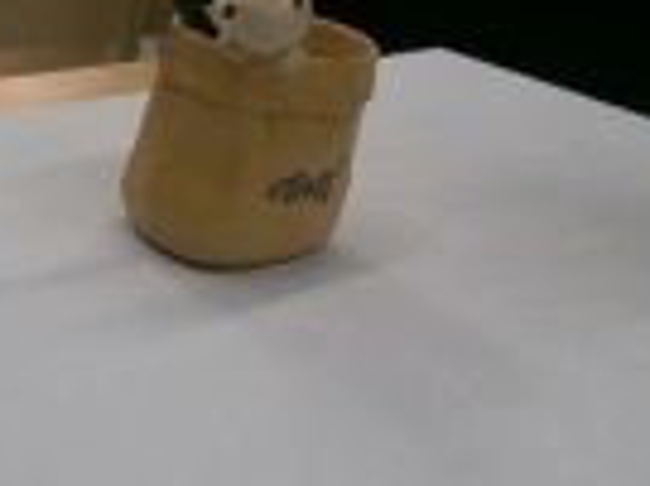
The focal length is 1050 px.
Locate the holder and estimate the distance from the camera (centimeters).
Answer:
[247, 146], 36.3 centimeters

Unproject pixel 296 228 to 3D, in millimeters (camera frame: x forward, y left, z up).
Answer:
(387, 12, 5)

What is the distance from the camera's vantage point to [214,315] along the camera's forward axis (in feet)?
1.153

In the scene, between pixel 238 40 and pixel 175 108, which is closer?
pixel 238 40

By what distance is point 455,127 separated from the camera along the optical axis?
598mm

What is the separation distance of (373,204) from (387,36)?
1.074 m

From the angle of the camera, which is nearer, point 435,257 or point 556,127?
point 435,257

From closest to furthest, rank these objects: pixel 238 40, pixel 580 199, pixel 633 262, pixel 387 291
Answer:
pixel 238 40
pixel 387 291
pixel 633 262
pixel 580 199

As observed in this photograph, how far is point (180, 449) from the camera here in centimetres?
27.6

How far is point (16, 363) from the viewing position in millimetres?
298

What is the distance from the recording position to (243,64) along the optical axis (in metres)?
0.353

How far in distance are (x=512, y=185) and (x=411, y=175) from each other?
48 millimetres

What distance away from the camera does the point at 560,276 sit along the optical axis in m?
0.439

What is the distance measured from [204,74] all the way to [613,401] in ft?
0.558

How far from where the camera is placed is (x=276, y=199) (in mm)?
374

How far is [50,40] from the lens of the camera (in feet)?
6.419

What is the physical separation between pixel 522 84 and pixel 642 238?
0.229 meters

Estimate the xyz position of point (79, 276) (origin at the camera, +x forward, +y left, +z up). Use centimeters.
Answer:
(35.5, 8.5, -1.1)
